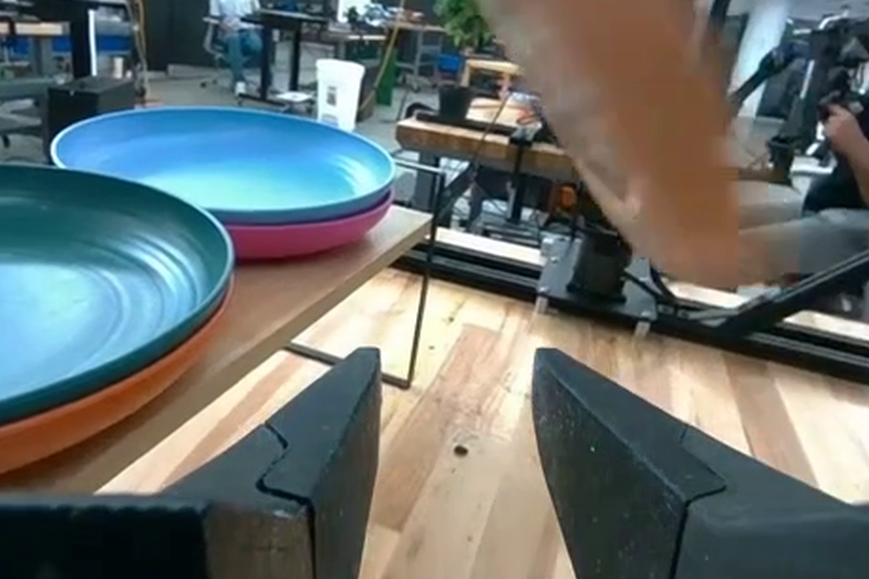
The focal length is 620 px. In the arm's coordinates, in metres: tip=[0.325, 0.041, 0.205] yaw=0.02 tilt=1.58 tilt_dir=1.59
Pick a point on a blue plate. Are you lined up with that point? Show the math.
Blue plate: pixel (273, 169)
Where the gripper would land if lowered vertically: below the picture
Error right in the picture ≈ -0.100 m
Error up in the picture ≈ 0.326 m
Picture right, in the arm's axes = (cos(yaw), sin(yaw)) = (cos(0.02), sin(0.02)) = (1.000, 0.020)
Picture up, in the arm's axes = (-sin(yaw), cos(yaw)) = (-0.020, 1.000)
Move = error right × picture right + error up × picture up = -0.100 × (1.000, 0.020) + 0.326 × (-0.020, 1.000) = (-0.107, 0.324) m
Goal = tip + move = (0.325, 0.041) + (-0.107, 0.324) = (0.218, 0.365) m
Distance to move = √((-0.107)² + 0.324²) = 0.341 m
Lined up (within 0.02 m)? 0.341 ≥ 0.02, so no
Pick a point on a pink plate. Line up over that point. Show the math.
Pink plate: pixel (264, 243)
Where the gripper would land if lowered vertically: below the picture
Error right in the picture ≈ -0.077 m
Error up in the picture ≈ 0.198 m
Picture right, in the arm's axes = (cos(yaw), sin(yaw)) = (cos(0.02), sin(0.02)) = (1.000, 0.020)
Picture up, in the arm's axes = (-sin(yaw), cos(yaw)) = (-0.020, 1.000)
Move = error right × picture right + error up × picture up = -0.077 × (1.000, 0.020) + 0.198 × (-0.020, 1.000) = (-0.081, 0.196) m
Goal = tip + move = (0.325, 0.041) + (-0.081, 0.196) = (0.244, 0.237) m
Distance to move = √((-0.081)² + 0.196²) = 0.212 m
Lined up already (within 0.02 m)? 0.212 ≥ 0.02, so no
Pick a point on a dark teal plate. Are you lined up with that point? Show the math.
Dark teal plate: pixel (8, 282)
Where the gripper would land if lowered vertically: below the picture
Error right in the picture ≈ -0.162 m
Error up in the picture ≈ 0.126 m
Picture right, in the arm's axes = (cos(yaw), sin(yaw)) = (cos(0.02), sin(0.02)) = (1.000, 0.020)
Picture up, in the arm's axes = (-sin(yaw), cos(yaw)) = (-0.020, 1.000)
Move = error right × picture right + error up × picture up = -0.162 × (1.000, 0.020) + 0.126 × (-0.020, 1.000) = (-0.165, 0.123) m
Goal = tip + move = (0.325, 0.041) + (-0.165, 0.123) = (0.160, 0.164) m
Distance to move = √((-0.165)² + 0.123²) = 0.206 m
Lined up (within 0.02 m)? 0.206 ≥ 0.02, so no
